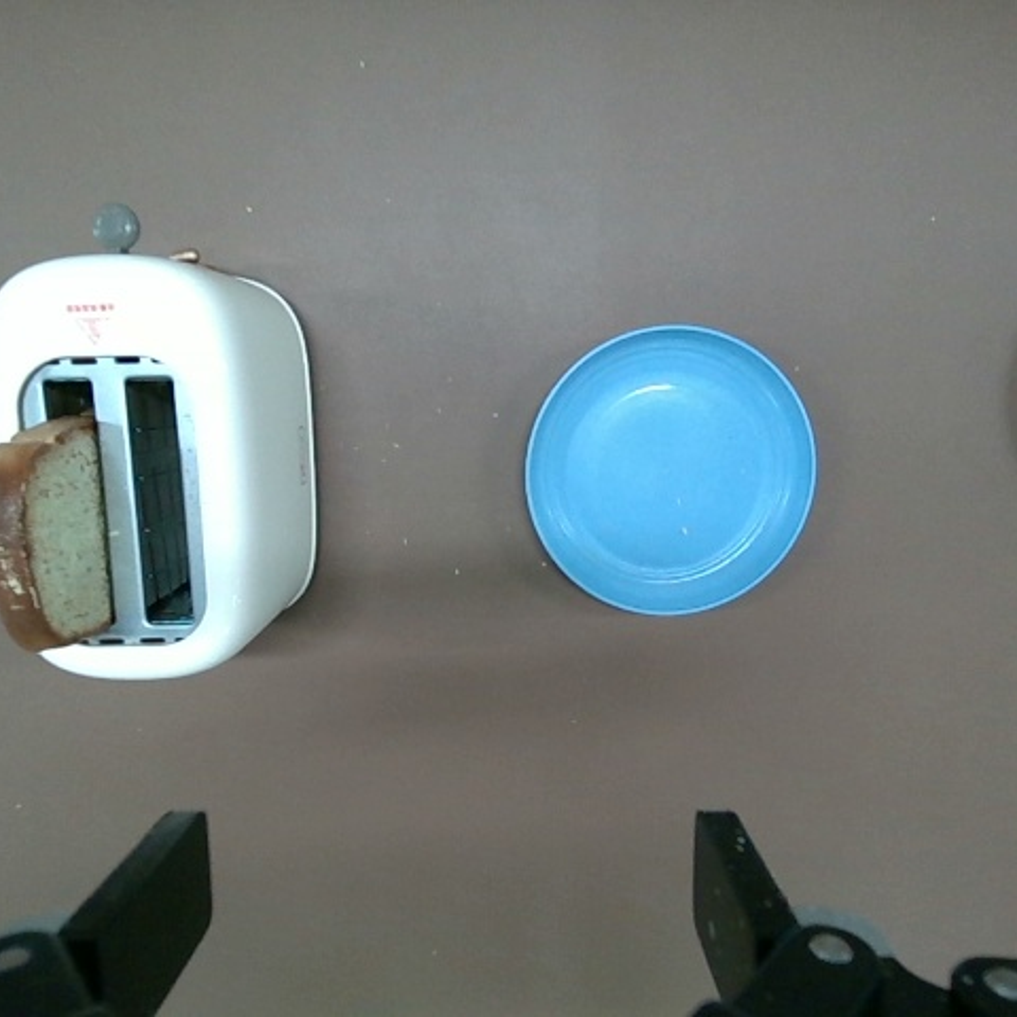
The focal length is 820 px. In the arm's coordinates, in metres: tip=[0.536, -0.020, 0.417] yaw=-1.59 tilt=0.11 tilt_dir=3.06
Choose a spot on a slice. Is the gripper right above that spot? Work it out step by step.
Slice: at (45, 551)
Where the gripper would land: (497, 487)
Error right in the picture ≈ -0.201 m
Error up in the picture ≈ 0.008 m (measured in the arm's xy plane; from this camera angle, the point appears below the landing spot)
Picture right, in the arm's axes = (cos(yaw), sin(yaw)) = (cos(-1.59), sin(-1.59)) = (-0.019, -1.000)
Picture up, in the arm's axes = (-sin(yaw), cos(yaw)) = (1.000, -0.019)
Move = error right × picture right + error up × picture up = -0.201 × (-0.019, -1.000) + 0.008 × (1.000, -0.019) = (0.012, 0.201) m
New position = tip + move = (0.536, -0.020) + (0.012, 0.201) = (0.548, 0.181) m
Distance to move = √(0.012² + 0.201²) = 0.201 m
Lined up (within 0.02 m)? 0.201 ≥ 0.02, so no
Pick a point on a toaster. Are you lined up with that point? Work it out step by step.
Toaster: at (183, 354)
Where the gripper would land: (497, 487)
Error right in the picture ≈ -0.152 m
Error up in the picture ≈ 0.096 m
Picture right, in the arm's axes = (cos(yaw), sin(yaw)) = (cos(-1.59), sin(-1.59)) = (-0.019, -1.000)
Picture up, in the arm's axes = (-sin(yaw), cos(yaw)) = (1.000, -0.019)
Move = error right × picture right + error up × picture up = -0.152 × (-0.019, -1.000) + 0.096 × (1.000, -0.019) = (0.099, 0.150) m
New position = tip + move = (0.536, -0.020) + (0.099, 0.150) = (0.635, 0.130) m
Distance to move = √(0.099² + 0.150²) = 0.180 m
Lined up (within 0.02 m)? 0.180 ≥ 0.02, so no
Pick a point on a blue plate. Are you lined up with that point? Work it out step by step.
Blue plate: at (672, 445)
Where the gripper would land: (497, 487)
Error right in the picture ≈ 0.122 m
Error up in the picture ≈ 0.028 m
Picture right, in the arm's axes = (cos(yaw), sin(yaw)) = (cos(-1.59), sin(-1.59)) = (-0.019, -1.000)
Picture up, in the arm's axes = (-sin(yaw), cos(yaw)) = (1.000, -0.019)
Move = error right × picture right + error up × picture up = 0.122 × (-0.019, -1.000) + 0.028 × (1.000, -0.019) = (0.026, -0.123) m
New position = tip + move = (0.536, -0.020) + (0.026, -0.123) = (0.562, -0.143) m
Distance to move = √(0.026² + (-0.123)²) = 0.126 m
Lined up (within 0.02 m)? 0.126 ≥ 0.02, so no
